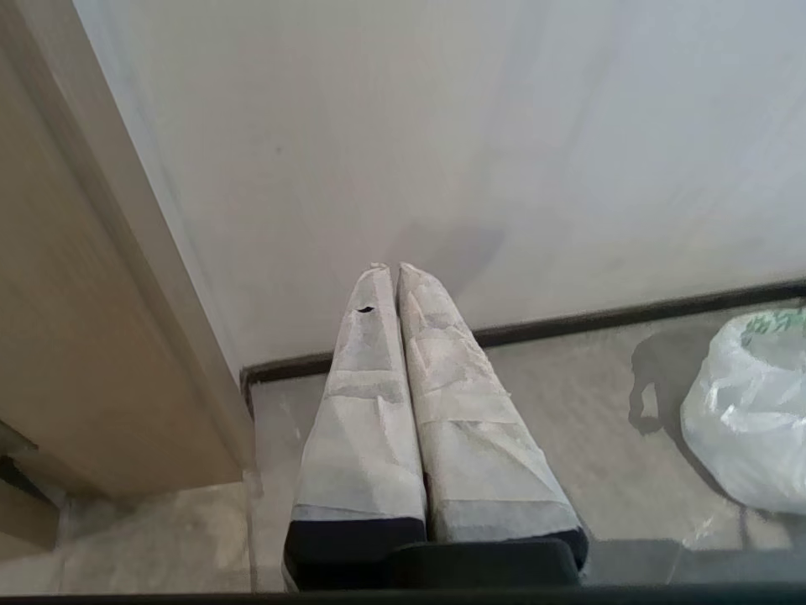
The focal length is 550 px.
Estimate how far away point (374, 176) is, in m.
0.558
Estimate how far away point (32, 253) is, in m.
0.351
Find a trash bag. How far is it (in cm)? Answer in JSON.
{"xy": [783, 402], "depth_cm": 62.3}
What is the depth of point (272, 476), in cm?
77.0
